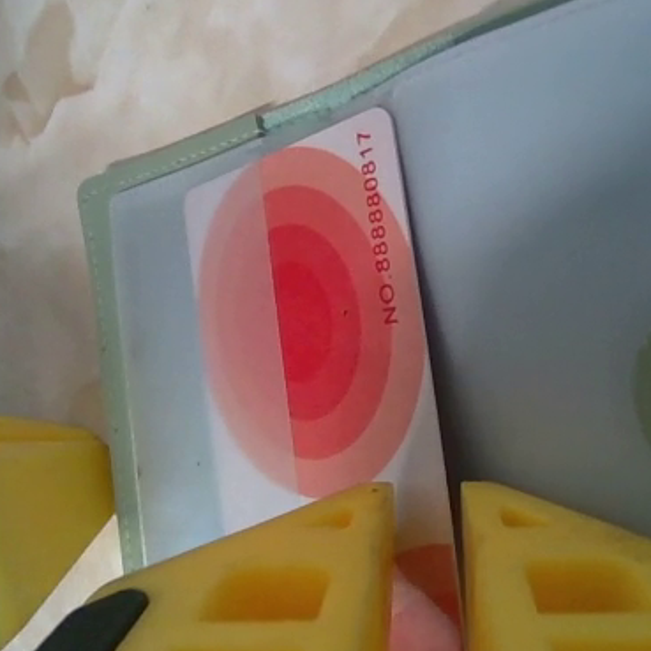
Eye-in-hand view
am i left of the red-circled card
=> No.
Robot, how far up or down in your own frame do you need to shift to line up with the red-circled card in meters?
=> Up 0.006m.
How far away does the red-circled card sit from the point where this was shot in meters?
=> 0.105m.
